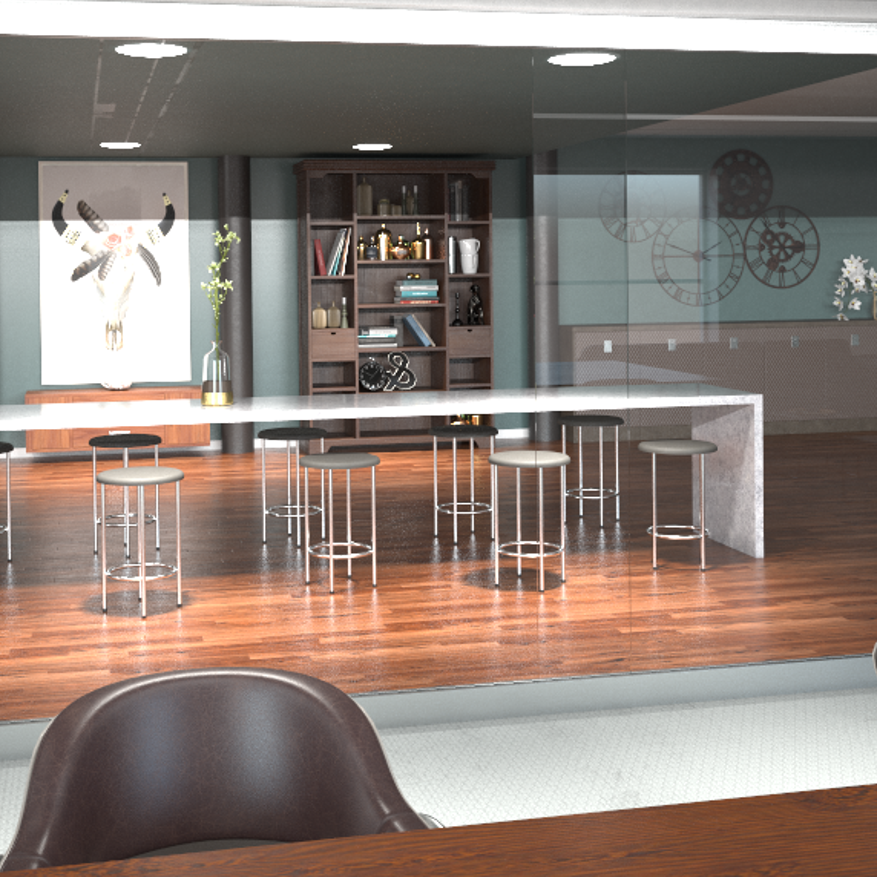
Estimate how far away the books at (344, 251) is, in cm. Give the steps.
Edge pixels: (346, 227), (344, 274)
Physical size ≈ 32.5 cm
Apparent size = √((346 − 344)² + (274 − 227)²) = 47 px
Focal length ≈ 1360 px
Depth = focal length × physical size / apparent size = 1360 × 32.5 / 47 = 940.4 cm
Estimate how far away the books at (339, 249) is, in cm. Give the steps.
Edge pixels: (343, 228), (335, 276)
Physical size ≈ 33.4 cm
Apparent size = √((343 − 335)² + (276 − 228)²) = 49 px
Depth = focal length × physical size / apparent size = 1360 × 33.4 / 49 = 927.0 cm
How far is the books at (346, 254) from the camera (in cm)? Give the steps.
Edge pixels: (347, 227), (346, 274)
Physical size ≈ 32.2 cm
Apparent size = √((347 − 346)² + (274 − 227)²) = 47 px
Depth = focal length × physical size / apparent size = 1360 × 32.2 / 47 = 931.7 cm
